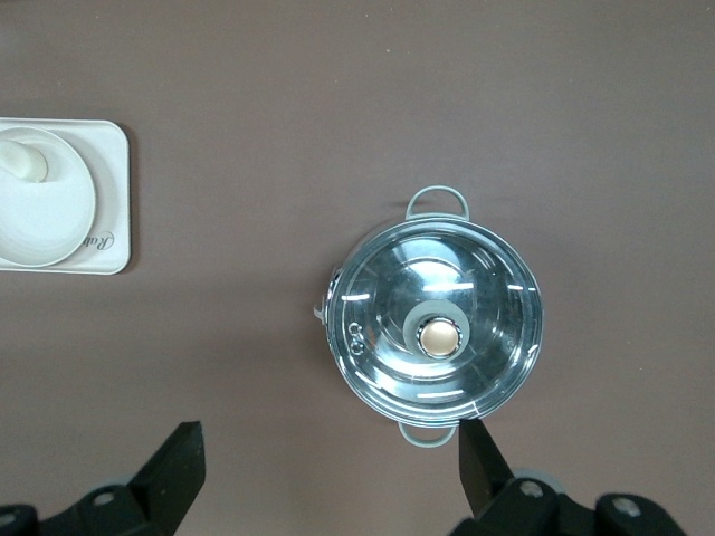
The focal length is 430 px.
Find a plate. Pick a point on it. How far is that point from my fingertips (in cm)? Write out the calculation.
Where the fingertips would meet: pixel (331, 427), depth ≈ 16.4 cm
Plate: pixel (48, 214), depth ≈ 63.2 cm
Forward = object depth - fingertip depth = 63.2 - 16.4 = 46.8 cm
Right of the fingertips ≈ -44.9 cm
Down from the fingertips ≈ -14.1 cm
Straight-line distance = √(forward² + right² + down²) = √(46.8² + (-44.9)² + (-14.1)²) = 66.4 cm
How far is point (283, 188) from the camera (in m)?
0.613
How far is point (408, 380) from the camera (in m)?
0.551
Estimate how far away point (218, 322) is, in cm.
63.7
